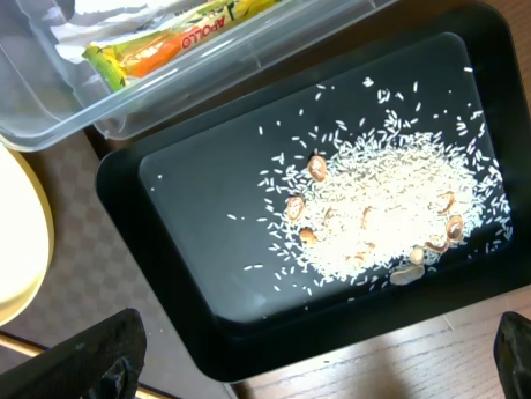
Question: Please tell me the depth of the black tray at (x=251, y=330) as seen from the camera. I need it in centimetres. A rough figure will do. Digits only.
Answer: 31

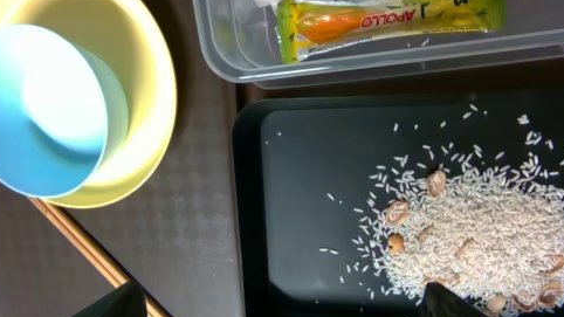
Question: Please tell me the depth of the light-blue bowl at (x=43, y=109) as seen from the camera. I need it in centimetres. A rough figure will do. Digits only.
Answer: 31

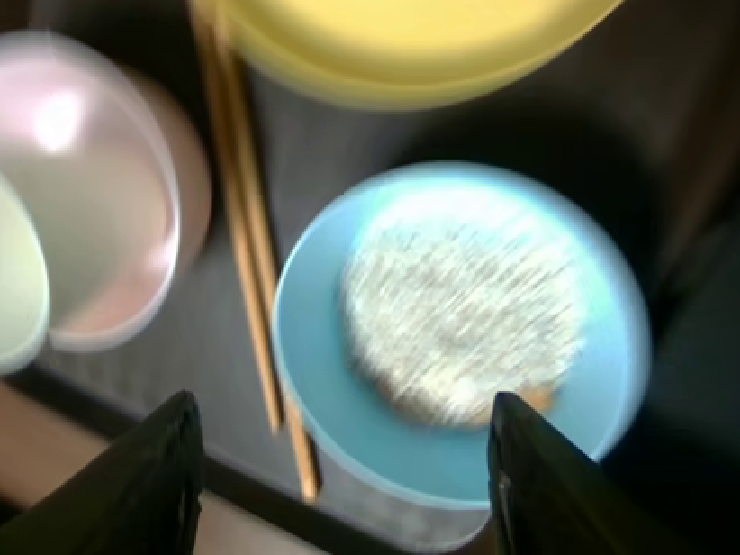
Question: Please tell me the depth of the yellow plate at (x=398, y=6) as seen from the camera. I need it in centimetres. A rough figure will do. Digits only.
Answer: 22

